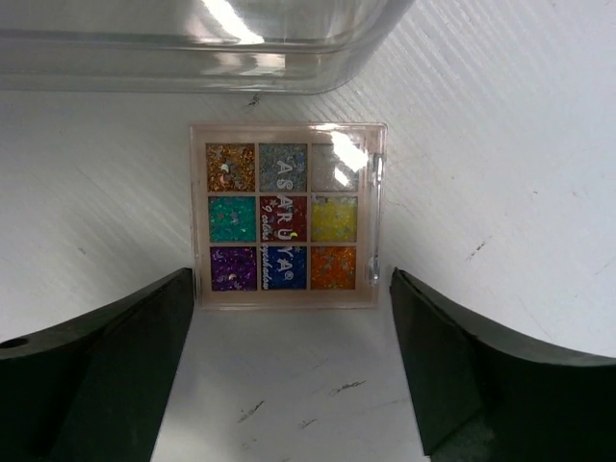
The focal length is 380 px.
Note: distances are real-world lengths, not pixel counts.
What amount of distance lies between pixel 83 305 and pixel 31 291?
0.81 inches

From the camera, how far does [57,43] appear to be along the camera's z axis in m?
0.13

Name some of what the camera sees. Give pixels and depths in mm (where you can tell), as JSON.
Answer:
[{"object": "glitter palette", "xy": [287, 217], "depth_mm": 138}, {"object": "clear box", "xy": [193, 58]}]

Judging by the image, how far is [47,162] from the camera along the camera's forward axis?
0.452 ft

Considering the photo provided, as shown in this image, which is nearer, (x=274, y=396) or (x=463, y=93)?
(x=463, y=93)

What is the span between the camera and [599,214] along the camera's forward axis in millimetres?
150

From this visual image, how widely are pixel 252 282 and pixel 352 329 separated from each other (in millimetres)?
46

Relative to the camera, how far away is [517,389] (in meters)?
0.06

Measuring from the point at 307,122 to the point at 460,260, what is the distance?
0.267 feet

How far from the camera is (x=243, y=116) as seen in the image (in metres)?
0.14

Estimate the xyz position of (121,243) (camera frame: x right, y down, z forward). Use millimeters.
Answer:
(-72, 3, 145)

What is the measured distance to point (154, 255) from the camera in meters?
0.15

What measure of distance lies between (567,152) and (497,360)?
11.5 centimetres

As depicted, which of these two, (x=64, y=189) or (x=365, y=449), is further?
(x=365, y=449)

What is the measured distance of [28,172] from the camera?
138 mm

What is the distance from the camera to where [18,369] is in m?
0.06

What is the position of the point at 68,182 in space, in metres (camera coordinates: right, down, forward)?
(-0.090, -0.020, 0.140)
